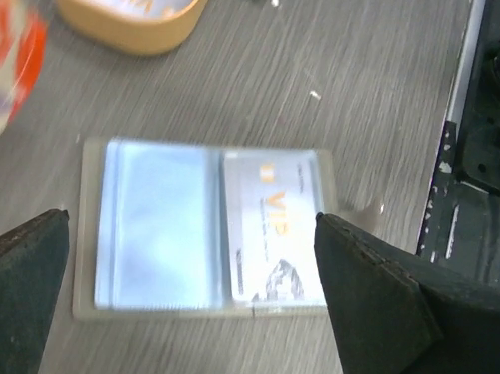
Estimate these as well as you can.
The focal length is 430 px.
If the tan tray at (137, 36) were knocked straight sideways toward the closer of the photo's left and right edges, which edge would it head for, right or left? left
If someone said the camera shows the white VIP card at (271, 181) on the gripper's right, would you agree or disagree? agree
